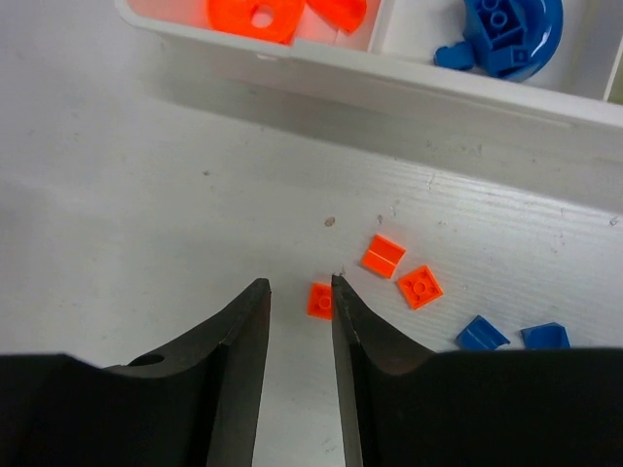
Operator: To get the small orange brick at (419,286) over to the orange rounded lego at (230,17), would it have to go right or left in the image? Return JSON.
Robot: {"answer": "left"}
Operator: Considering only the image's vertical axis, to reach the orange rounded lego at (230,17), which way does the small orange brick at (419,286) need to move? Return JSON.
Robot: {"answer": "up"}
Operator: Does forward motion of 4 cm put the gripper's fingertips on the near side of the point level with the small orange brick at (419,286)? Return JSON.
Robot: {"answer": false}
